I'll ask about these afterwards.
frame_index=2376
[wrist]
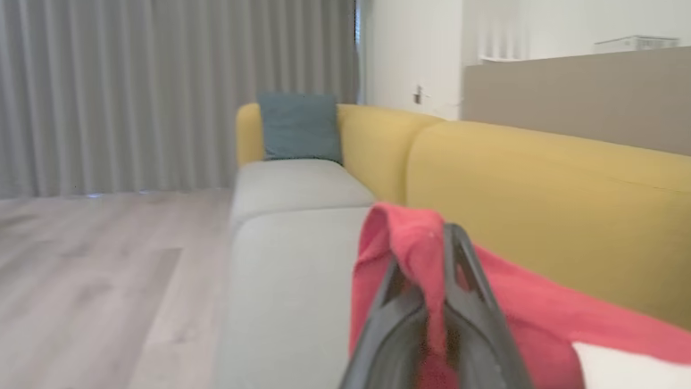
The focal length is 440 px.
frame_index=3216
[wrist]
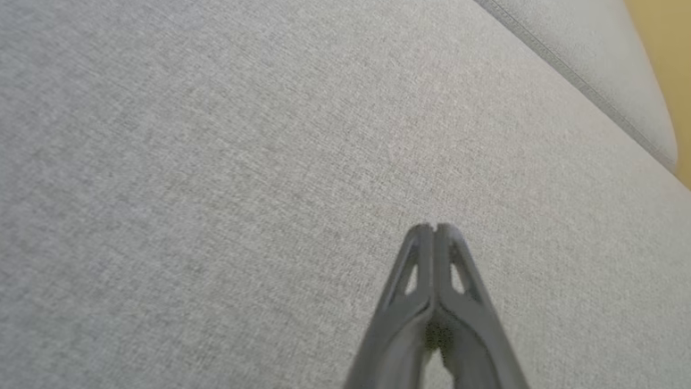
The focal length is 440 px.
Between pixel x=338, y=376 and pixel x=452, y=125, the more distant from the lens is pixel x=452, y=125.
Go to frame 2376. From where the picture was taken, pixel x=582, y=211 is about 0.7 metres away.
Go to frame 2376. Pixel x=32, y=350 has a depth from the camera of 1.5 metres.
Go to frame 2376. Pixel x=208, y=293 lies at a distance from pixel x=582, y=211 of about 1.5 metres.
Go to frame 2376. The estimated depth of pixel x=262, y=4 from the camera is 3.5 metres.
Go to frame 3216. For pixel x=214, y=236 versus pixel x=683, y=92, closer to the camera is pixel x=214, y=236.
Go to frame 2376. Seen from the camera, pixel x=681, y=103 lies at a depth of 0.8 metres.
